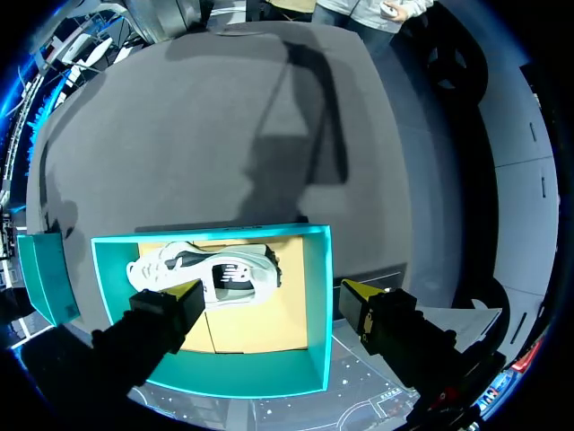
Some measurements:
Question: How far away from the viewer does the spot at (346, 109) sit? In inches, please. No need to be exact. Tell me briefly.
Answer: Maybe 15 inches.

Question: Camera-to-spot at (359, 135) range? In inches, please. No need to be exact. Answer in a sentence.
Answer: Its depth is about 15 inches.

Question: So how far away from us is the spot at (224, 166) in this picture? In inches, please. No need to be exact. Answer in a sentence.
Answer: I'd estimate 14 inches.

